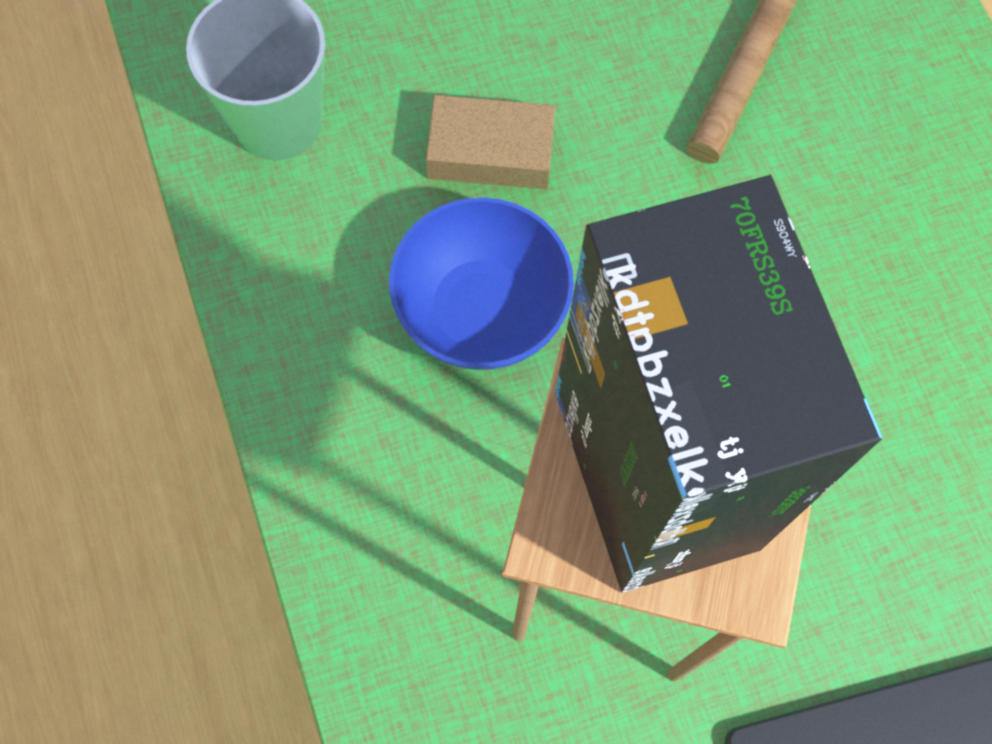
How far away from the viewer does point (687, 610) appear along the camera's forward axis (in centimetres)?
53.2

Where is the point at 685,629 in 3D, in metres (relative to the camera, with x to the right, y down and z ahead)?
(0.119, 0.161, 0.783)

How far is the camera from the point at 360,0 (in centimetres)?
93.3

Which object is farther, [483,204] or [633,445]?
[483,204]

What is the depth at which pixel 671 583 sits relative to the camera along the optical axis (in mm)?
535

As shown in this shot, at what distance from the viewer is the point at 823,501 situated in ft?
2.66

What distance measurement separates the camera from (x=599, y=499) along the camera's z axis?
0.52m

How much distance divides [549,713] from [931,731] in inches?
9.05

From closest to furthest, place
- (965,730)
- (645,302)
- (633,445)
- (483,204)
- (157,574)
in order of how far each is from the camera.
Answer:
(645,302)
(633,445)
(965,730)
(483,204)
(157,574)

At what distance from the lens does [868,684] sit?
0.77 m

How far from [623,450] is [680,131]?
0.51 meters

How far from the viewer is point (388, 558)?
79.6 centimetres

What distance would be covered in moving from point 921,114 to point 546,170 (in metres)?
0.28

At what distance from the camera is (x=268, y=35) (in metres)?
0.86

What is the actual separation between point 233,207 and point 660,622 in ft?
1.33

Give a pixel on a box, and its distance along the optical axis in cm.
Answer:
[490, 141], 86.3 cm

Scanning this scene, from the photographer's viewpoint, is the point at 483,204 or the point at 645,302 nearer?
the point at 645,302

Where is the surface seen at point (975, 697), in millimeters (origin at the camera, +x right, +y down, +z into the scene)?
(292, 198, 760)
